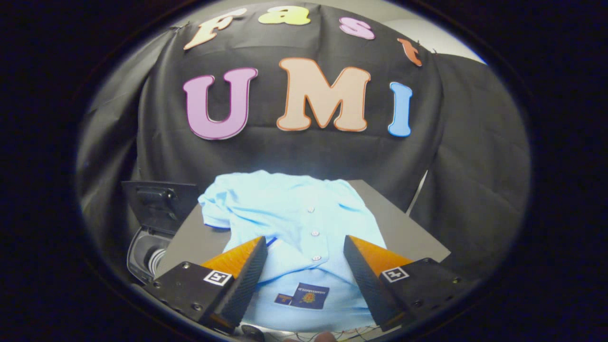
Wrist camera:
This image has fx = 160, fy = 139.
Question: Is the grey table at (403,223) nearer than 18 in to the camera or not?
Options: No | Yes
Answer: Yes

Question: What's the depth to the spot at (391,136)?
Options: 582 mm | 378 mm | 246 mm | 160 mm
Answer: 582 mm

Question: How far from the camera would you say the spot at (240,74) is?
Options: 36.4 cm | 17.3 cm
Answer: 36.4 cm

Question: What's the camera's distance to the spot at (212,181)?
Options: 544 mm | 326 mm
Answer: 544 mm

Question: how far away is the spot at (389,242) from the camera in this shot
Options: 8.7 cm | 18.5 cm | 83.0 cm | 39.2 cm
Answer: 18.5 cm

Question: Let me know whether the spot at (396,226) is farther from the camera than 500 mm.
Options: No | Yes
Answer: No

